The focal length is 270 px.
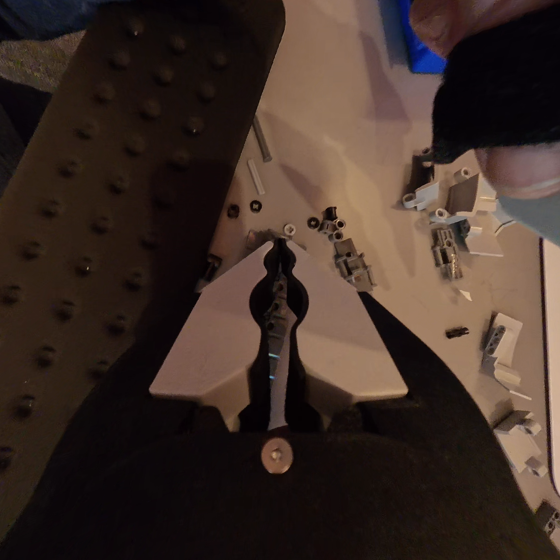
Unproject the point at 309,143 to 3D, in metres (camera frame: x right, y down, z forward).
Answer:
(0.020, -0.095, 0.183)

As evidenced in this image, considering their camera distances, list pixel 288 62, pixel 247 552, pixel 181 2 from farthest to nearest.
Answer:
1. pixel 288 62
2. pixel 181 2
3. pixel 247 552

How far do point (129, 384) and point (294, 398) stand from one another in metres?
0.121

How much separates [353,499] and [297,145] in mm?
186

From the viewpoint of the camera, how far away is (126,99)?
140 mm

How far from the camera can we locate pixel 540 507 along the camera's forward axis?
7.92 inches

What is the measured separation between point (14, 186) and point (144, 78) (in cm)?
8.5

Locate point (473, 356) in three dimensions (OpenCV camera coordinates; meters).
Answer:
(0.140, 0.055, 0.200)

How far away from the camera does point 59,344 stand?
0.127m

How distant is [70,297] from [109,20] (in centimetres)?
14.9

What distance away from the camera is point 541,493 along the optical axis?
0.203 meters

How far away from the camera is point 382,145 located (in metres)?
0.196

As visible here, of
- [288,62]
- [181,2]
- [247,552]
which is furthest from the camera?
[288,62]

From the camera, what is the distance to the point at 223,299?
0.303ft

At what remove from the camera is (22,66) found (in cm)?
83.3

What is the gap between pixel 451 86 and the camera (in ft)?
0.191

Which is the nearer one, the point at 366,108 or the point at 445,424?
the point at 445,424

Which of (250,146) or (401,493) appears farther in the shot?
(250,146)

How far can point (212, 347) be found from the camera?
76mm

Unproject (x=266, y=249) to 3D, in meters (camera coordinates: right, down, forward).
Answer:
(-0.006, -0.014, 0.121)

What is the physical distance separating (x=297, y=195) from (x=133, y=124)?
10.0 cm

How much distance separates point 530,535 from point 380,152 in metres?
0.204

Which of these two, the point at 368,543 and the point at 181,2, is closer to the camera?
the point at 368,543
